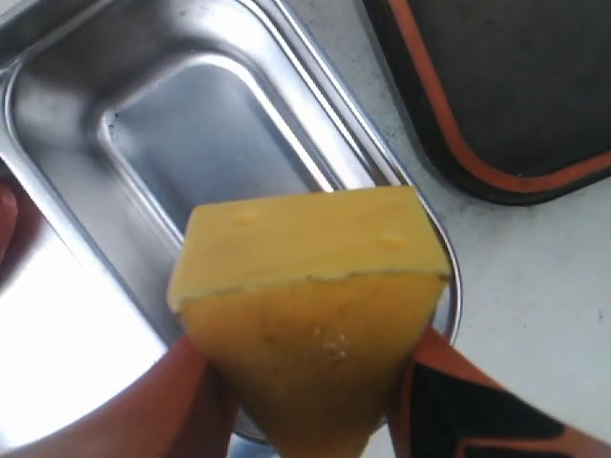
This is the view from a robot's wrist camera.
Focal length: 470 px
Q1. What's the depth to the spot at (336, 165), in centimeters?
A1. Somewhere near 18.5 cm.

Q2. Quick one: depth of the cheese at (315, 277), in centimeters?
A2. Close to 7.8 cm.

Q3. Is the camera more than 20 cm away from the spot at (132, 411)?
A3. no

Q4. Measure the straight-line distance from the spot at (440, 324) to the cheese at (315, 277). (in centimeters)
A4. It comes to 6.5 cm.

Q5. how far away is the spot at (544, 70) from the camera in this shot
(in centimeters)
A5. About 19.6 cm from the camera.

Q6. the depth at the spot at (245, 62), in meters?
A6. It's roughly 0.183 m from the lens.

